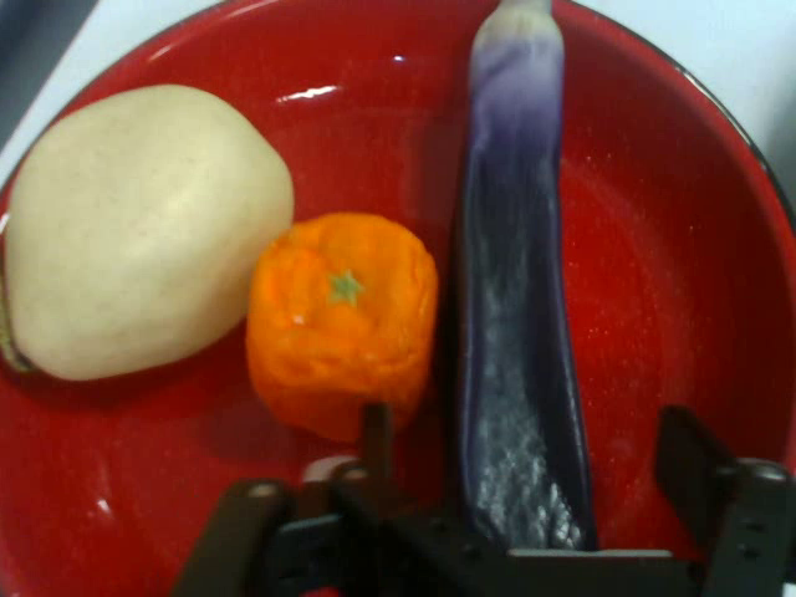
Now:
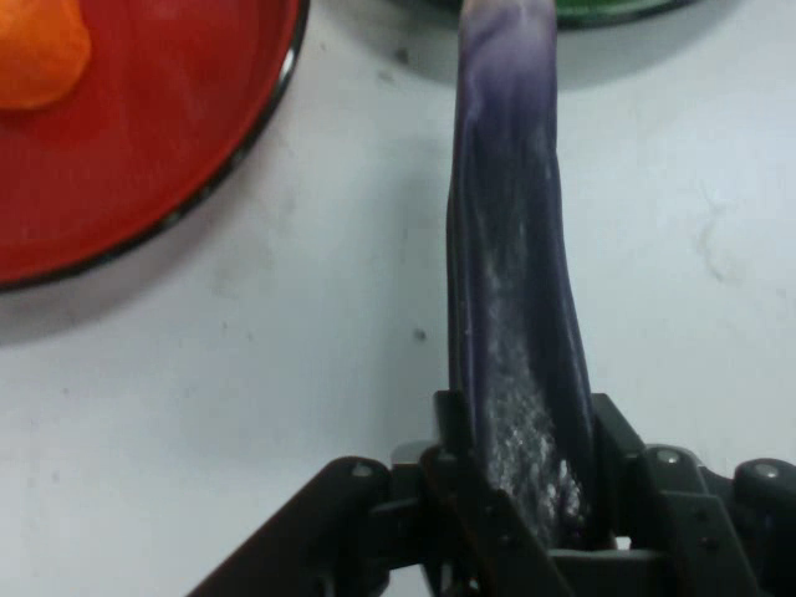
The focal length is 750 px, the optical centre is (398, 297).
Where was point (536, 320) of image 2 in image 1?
moved
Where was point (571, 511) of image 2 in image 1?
moved
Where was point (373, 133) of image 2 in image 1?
out of view
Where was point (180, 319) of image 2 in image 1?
out of view
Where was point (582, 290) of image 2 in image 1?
out of view
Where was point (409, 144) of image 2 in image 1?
out of view
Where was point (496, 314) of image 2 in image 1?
moved
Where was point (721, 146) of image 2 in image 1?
out of view
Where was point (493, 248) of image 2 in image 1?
moved
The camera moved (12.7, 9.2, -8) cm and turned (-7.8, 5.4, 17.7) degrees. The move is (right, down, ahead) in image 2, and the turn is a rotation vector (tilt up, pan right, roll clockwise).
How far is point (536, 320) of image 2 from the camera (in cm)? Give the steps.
Match in image 1: it moved, so can't triangulate
Depth: about 17.7 cm
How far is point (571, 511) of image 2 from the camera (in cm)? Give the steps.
Match in image 1: it moved, so can't triangulate
Depth: about 15.6 cm
